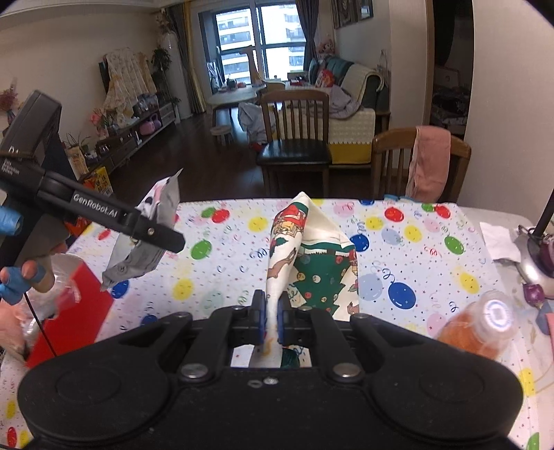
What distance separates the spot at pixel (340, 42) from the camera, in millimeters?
around 2832 millimeters
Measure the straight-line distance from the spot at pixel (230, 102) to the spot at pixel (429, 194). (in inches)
around 104.5 inches
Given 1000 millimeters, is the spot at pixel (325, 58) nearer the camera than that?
nope
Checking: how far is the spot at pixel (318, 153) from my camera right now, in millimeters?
around 1456 millimeters
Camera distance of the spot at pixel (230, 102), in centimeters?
around 278.3 centimeters
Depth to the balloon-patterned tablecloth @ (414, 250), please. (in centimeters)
around 41.9 centimeters
